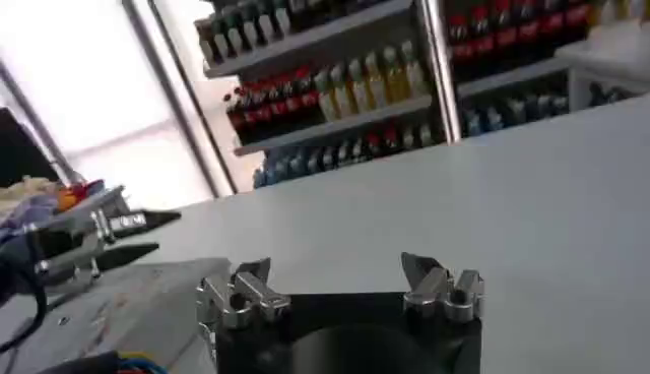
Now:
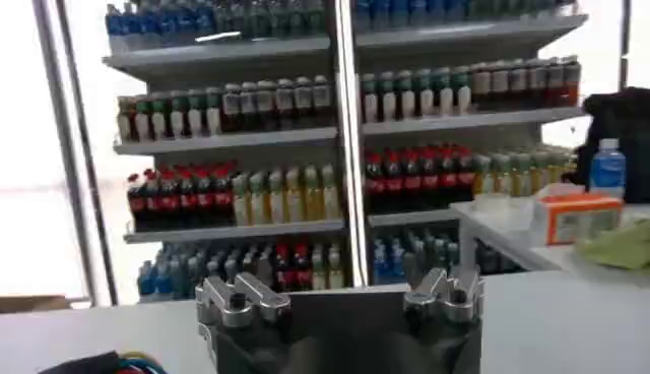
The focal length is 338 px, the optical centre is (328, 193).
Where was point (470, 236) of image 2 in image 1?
[582, 79]
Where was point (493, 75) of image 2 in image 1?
out of view
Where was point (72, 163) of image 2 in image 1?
[173, 95]
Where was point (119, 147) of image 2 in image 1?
[208, 72]
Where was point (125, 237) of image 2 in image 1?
[234, 151]
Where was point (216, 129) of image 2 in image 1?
[288, 30]
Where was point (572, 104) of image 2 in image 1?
out of view
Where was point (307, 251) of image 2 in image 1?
[397, 136]
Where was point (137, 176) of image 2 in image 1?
[230, 96]
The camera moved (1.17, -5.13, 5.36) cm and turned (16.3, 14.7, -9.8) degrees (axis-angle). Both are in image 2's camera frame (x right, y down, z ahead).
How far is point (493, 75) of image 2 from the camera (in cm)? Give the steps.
Match in image 1: out of view, so can't triangulate
Depth: about 130.1 cm
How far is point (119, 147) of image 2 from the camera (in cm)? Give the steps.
Match in image 1: (208, 72)
Lens distortion: small
With the camera's turn undone = (208, 72) rotated by (-16.3, -14.7, 9.8) degrees = (128, 138)
Disparity in x = 128 - 119 = 9 px, too small to triangulate
Depth: about 133.3 cm
